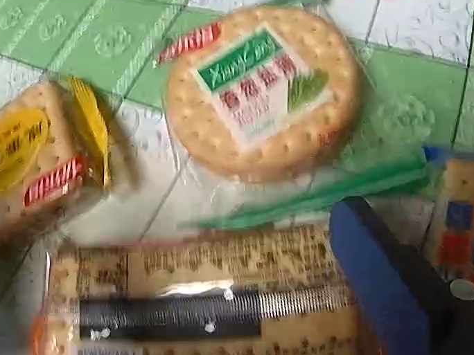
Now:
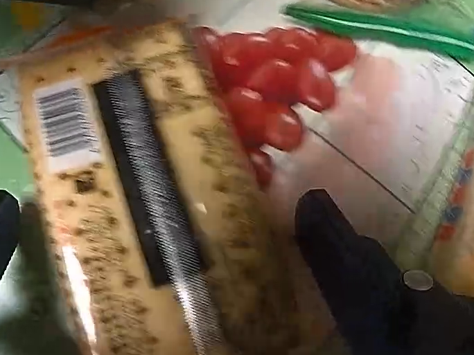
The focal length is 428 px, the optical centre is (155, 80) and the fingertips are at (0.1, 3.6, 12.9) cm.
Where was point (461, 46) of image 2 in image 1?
[404, 181]
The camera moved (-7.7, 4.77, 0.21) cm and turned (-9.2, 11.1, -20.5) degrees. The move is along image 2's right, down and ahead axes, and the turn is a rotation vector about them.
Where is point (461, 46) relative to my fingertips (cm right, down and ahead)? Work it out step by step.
Match in image 1: (404, 181)
Lens distortion: too large to triangulate
Estimated depth ≈ 13.5 cm
Right of the camera ≈ 11.9 cm
Down from the camera ≈ -1.3 cm
From the fingertips = (right, down, depth) − fingertips = (11.9, -1.3, 13.5) − (0.1, 3.6, 12.9) = (11.8, -4.9, 0.6) cm
If I closed now, would that point be between the fingertips? no
